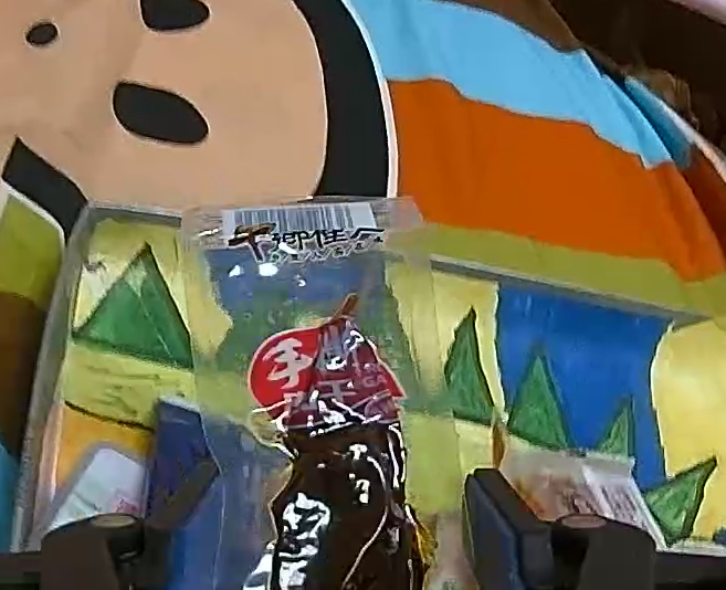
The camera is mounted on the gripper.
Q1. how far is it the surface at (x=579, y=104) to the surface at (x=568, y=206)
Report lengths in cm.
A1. 9.3 cm.

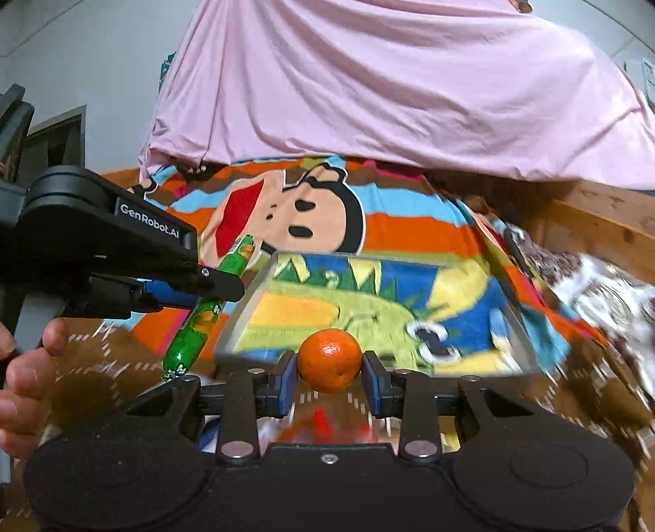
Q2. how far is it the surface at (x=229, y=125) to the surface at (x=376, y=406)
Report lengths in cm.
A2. 92.1 cm.

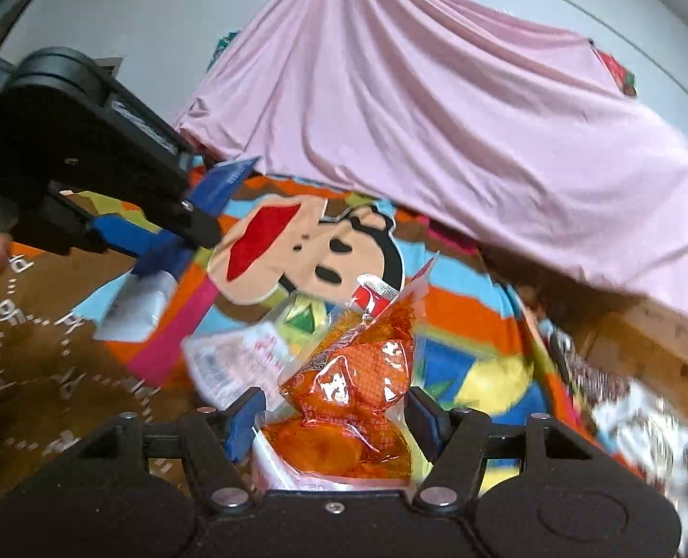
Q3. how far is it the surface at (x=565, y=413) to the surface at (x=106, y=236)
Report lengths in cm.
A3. 49.7 cm.

